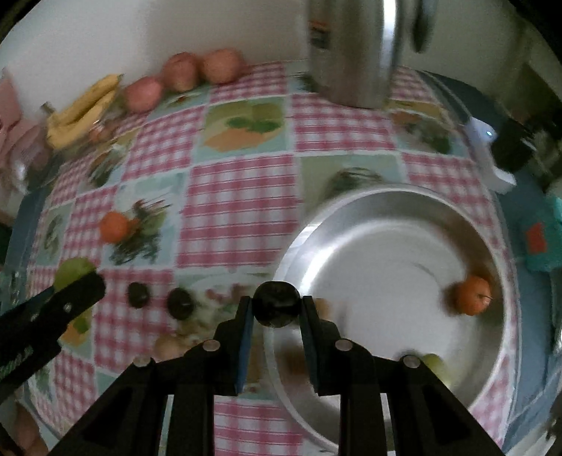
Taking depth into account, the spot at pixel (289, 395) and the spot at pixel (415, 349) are 4.6 inches apart.
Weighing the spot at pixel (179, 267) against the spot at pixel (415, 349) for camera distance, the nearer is the spot at pixel (415, 349).
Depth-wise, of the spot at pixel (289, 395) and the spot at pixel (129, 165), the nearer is the spot at pixel (289, 395).
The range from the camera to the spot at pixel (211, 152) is 10.1 inches.
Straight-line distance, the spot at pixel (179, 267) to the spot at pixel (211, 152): 5.6 inches.
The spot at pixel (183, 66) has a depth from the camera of 11.3 inches.
